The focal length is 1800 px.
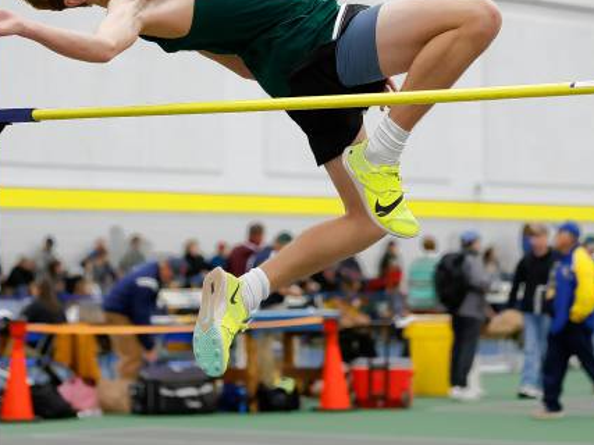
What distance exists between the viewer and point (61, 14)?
25.7 meters

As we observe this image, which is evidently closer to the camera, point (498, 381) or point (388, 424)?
point (388, 424)

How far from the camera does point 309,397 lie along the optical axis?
19324mm

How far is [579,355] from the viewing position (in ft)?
50.9

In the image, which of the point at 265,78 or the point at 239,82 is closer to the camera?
the point at 265,78

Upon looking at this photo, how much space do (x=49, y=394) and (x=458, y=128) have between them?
17138 mm

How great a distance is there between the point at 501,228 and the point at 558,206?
68.9 inches

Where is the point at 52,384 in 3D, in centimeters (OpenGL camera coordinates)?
(-227, -150, -1668)

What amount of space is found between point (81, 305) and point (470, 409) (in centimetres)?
462

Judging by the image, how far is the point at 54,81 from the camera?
26494 mm

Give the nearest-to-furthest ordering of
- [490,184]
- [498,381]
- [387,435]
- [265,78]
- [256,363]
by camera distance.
[265,78] → [387,435] → [256,363] → [498,381] → [490,184]

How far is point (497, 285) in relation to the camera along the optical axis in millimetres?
27133

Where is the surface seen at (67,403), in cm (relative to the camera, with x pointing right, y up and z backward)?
(-208, -164, -1629)

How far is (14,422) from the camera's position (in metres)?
15.8

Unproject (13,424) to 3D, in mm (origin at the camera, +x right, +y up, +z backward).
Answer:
(-2458, -1753, -15587)

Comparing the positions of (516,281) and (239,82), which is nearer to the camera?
(516,281)

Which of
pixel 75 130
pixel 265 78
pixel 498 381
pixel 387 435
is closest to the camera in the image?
pixel 265 78

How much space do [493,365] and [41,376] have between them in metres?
6.88

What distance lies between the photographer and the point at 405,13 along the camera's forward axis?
5.78 m

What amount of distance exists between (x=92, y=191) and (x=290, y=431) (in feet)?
41.5

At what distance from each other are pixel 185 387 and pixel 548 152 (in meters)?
18.2

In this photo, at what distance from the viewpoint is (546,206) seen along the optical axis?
3371 cm

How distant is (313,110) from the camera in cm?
615
